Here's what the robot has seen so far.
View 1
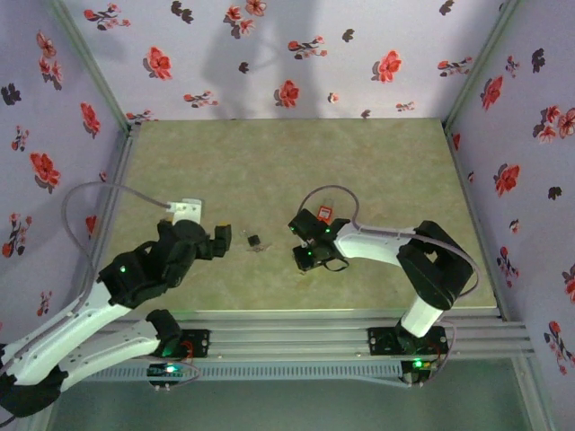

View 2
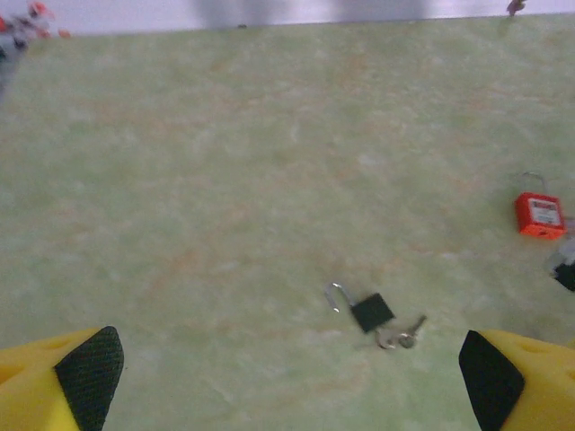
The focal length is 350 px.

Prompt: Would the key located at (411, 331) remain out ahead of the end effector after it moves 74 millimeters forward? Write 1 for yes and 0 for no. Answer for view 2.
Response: 1

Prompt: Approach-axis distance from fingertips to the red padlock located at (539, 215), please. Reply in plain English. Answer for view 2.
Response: The axial distance from the jaws to the red padlock located at (539, 215) is 267 millimeters.

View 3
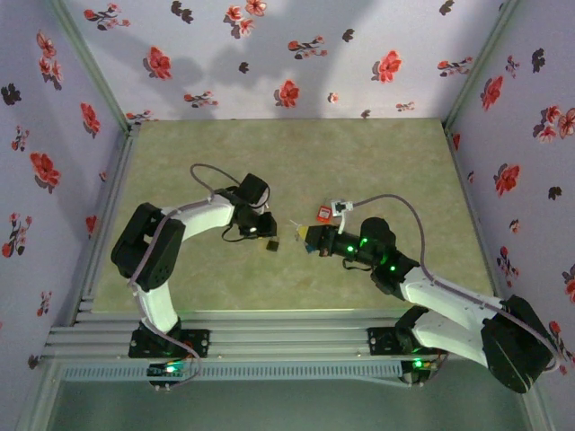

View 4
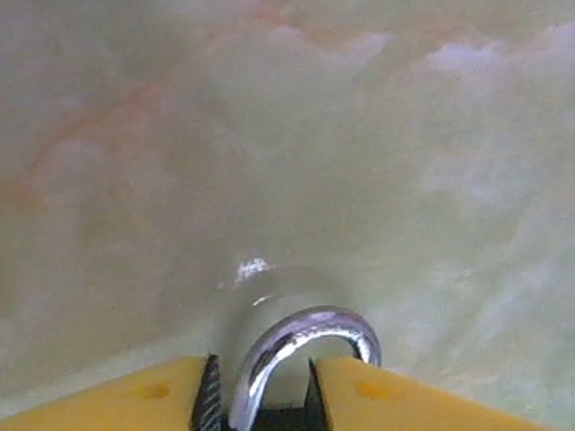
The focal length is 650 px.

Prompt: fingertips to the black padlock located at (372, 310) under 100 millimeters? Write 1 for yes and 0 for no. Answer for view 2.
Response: 0

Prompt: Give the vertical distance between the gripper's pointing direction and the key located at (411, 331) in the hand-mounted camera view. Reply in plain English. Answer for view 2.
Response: In the tool frame, the up-or-down offset from the tool line to the key located at (411, 331) is 184 millimeters down.

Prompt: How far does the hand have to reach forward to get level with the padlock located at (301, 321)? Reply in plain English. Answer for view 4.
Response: Moving straight along its axis, the tool tip reaches the level of the padlock located at (301, 321) after 11 millimeters.

